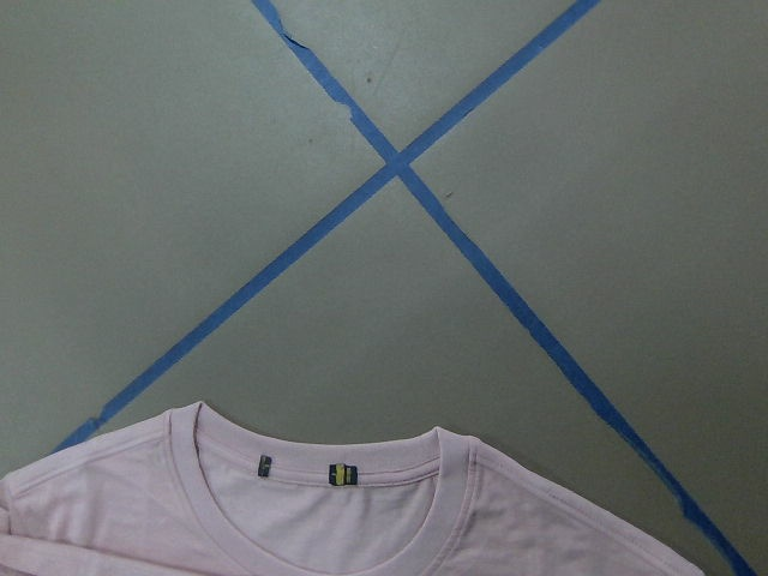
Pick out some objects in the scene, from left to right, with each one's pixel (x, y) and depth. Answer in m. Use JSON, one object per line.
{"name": "pink t-shirt", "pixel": [190, 490], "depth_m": 0.350}
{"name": "blue tape strip", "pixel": [599, 402], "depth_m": 0.309}

